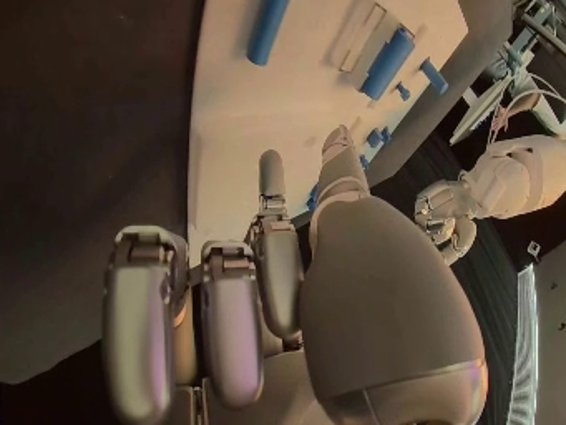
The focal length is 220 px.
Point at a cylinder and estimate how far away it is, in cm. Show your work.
Position in the image: (387, 62)
Endpoints: (366, 94), (408, 32)
Size in the image = √((408 - 366)² + (94 - 32)²) = 75 px
Actual size ≈ 6.1 cm
Depth = focal length × actual size / size in the image = 220 × 6.1 / 75 = 17.9 cm
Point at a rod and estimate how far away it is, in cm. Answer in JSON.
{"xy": [273, 10], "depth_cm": 9.9}
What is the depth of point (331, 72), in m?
0.187
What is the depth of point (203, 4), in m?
0.088
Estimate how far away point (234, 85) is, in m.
0.139
